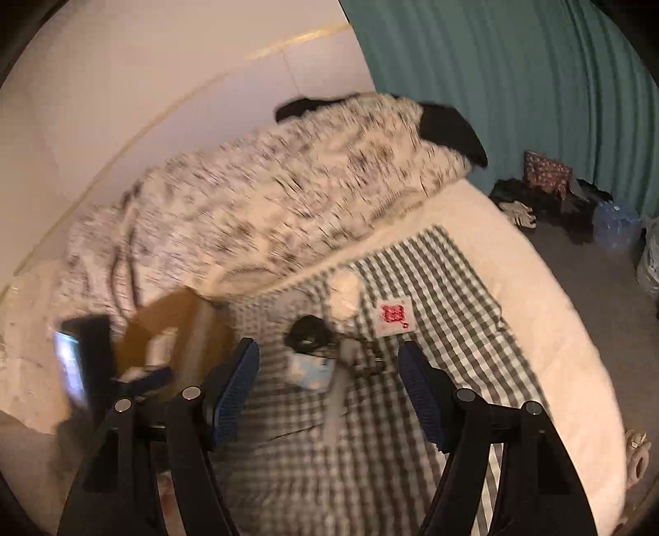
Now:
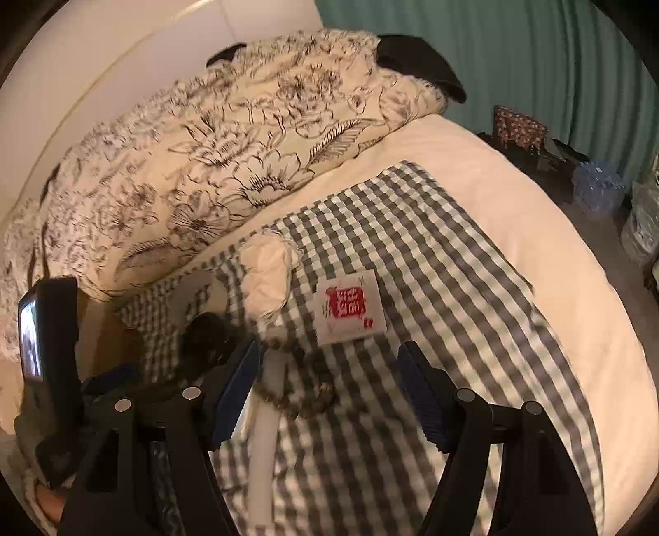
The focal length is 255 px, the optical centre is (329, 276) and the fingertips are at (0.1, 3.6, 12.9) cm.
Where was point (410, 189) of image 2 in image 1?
[436, 246]
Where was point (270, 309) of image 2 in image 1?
[348, 315]
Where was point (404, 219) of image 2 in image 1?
[431, 266]
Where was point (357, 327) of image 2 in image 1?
[399, 327]
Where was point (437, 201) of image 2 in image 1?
[451, 256]
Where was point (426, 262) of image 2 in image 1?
[441, 292]
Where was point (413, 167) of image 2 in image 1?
[440, 230]
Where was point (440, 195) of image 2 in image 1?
[454, 251]
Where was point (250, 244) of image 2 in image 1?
[335, 277]
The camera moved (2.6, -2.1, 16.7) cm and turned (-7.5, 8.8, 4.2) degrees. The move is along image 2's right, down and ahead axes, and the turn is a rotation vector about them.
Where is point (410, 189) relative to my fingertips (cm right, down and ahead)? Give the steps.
In image 1: (436, 246)
Lens distortion: too large to triangulate
Estimated depth ≈ 26.6 cm
Right of the camera ≈ 9.1 cm
Down from the camera ≈ -9.8 cm
From the fingertips = (right, down, depth) - fingertips = (9.1, -9.8, 26.6) - (0.1, 3.6, 12.9) = (9.0, -13.4, 13.7) cm
Between the fingers? no
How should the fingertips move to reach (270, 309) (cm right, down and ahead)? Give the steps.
In image 1: (348, 315)
Lens distortion: too large to triangulate
Estimated depth ≈ 23.6 cm
Right of the camera = (x - centre x) · depth / focal length = (270 - 329) · 23.6 / 255 = -5.5 cm
Down from the camera = (y - centre y) · depth / focal length = (309 - 276) · 23.6 / 255 = 3.1 cm
From the fingertips = (right, down, depth) - fingertips = (-5.5, 3.1, 23.6) - (0.1, 3.6, 12.9) = (-5.6, -0.5, 10.7) cm
Between the fingers? no
